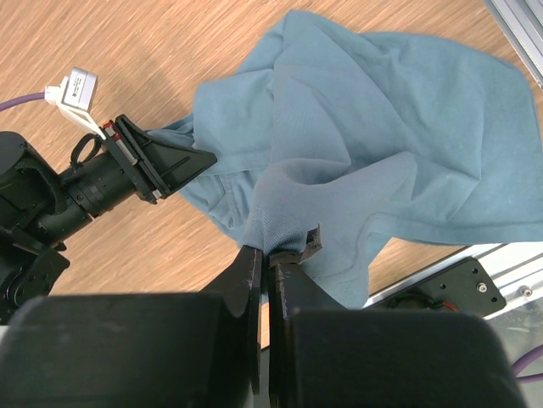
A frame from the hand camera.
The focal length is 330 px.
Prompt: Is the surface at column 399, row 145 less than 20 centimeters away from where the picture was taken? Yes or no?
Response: No

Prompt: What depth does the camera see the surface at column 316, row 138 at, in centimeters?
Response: Around 34.2 centimeters

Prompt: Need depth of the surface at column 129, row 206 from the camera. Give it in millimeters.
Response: Around 514 millimeters

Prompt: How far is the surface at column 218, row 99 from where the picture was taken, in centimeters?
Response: Around 41.7 centimeters

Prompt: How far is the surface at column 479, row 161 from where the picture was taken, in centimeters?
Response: Around 37.6 centimeters

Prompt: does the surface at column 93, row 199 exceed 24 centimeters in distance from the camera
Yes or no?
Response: Yes

